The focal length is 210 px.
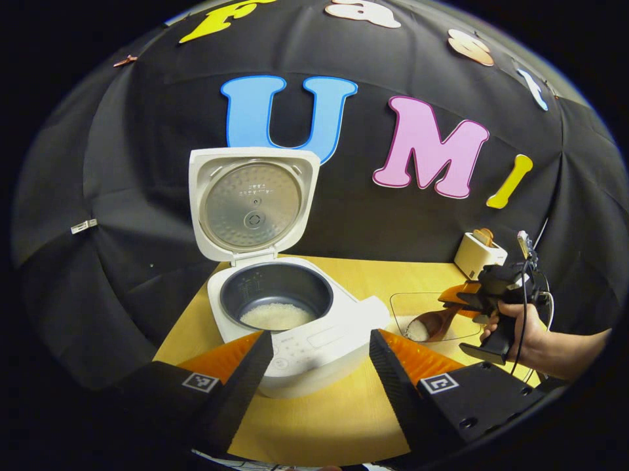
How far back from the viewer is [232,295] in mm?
363

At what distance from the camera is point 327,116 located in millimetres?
432

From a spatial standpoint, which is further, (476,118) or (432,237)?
(432,237)

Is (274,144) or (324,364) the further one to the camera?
(274,144)

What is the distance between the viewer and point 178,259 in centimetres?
64.6

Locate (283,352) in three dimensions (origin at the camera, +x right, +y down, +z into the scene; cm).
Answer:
(-3.6, 14.6, 19.8)

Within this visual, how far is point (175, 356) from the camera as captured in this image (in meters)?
0.283

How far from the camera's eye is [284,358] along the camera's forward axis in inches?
7.47

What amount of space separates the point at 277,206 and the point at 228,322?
0.258m

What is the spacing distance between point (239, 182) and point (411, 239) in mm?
596

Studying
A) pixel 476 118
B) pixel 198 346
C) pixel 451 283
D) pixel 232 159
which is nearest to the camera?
pixel 232 159

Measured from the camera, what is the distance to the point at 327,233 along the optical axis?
666 mm

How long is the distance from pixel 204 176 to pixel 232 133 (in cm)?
24.6

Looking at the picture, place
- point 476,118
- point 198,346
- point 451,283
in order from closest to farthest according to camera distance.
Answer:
point 198,346 → point 476,118 → point 451,283

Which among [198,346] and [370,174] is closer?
[198,346]

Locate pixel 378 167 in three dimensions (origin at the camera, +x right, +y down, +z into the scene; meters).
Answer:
(0.169, -0.210, 0.519)

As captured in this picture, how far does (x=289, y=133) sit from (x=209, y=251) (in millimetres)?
359

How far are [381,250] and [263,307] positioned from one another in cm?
46.7

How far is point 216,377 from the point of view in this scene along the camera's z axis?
0.238ft

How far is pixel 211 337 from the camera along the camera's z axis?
0.363 m

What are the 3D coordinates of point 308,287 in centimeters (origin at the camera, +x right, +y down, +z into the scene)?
(-1.3, 12.7, 43.9)

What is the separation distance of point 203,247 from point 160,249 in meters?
0.408

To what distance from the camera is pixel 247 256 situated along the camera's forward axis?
0.426m
